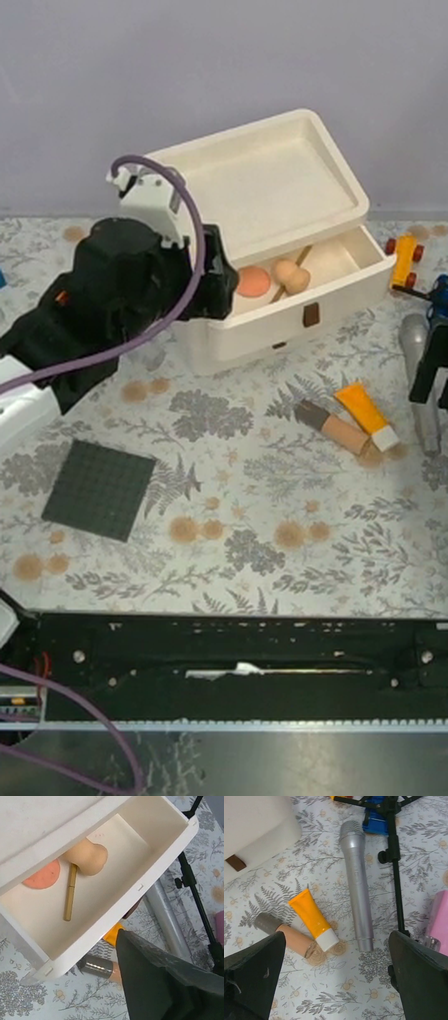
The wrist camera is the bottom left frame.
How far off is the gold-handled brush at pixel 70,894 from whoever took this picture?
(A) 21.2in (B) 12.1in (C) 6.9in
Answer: (B) 12.1in
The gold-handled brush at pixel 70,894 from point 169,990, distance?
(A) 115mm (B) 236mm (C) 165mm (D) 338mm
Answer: (B) 236mm
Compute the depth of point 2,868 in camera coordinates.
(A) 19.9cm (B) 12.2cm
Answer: (A) 19.9cm
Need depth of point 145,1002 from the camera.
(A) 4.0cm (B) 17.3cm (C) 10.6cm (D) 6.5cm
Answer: (C) 10.6cm
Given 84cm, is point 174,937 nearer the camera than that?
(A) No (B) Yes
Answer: (B) Yes
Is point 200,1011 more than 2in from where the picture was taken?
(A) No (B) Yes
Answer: (B) Yes
